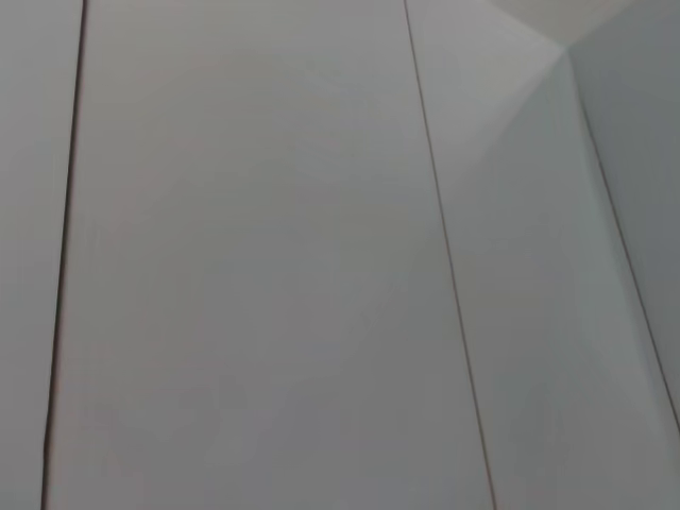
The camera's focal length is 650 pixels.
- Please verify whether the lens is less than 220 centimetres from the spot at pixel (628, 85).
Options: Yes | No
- Yes
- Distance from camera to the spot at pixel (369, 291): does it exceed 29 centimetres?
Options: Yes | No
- Yes
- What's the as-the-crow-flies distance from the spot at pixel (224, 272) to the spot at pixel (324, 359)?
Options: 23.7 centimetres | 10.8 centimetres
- 10.8 centimetres
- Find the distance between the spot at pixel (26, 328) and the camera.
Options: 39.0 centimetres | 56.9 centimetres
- 39.0 centimetres
